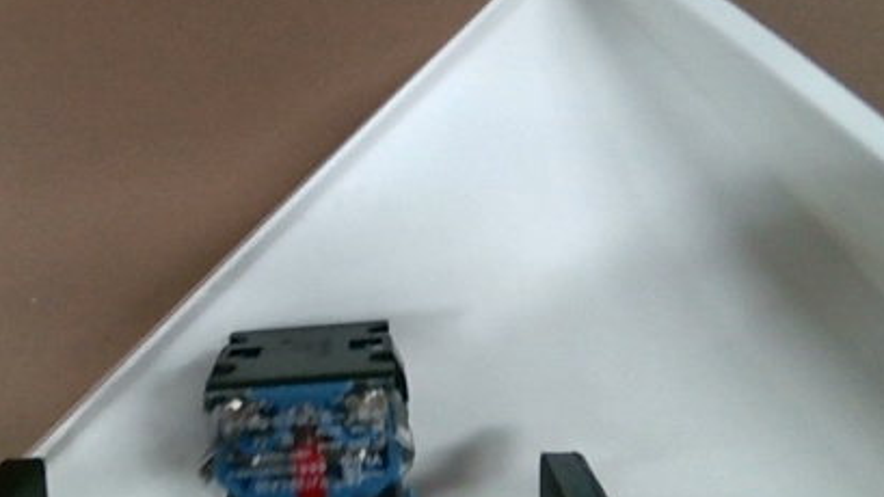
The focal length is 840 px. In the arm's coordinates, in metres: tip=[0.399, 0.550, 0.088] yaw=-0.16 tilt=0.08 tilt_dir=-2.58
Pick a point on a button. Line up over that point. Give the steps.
Button: pixel (305, 446)
Where the gripper would land: (304, 416)
Error right in the image ~ 0.000 m
Error up in the image ~ -0.005 m
Image right, in the arm's axes = (cos(yaw), sin(yaw)) = (cos(-0.16), sin(-0.16)) = (0.987, -0.159)
Image up, in the arm's axes = (-sin(yaw), cos(yaw)) = (0.159, 0.987)
Move = error right * image right + error up * image up = 0.000 * (0.987, -0.159) + (-0.005) * (0.159, 0.987) = (-0.001, -0.005) m
Goal = tip + move = (0.399, 0.550) + (-0.001, -0.005) = (0.398, 0.545) m
Length of the move = sqrt((-0.001)**2 + (-0.005)**2) = 0.005 m
Lined up before moving (within 0.02 m)? 0.005 < 0.02, so yes
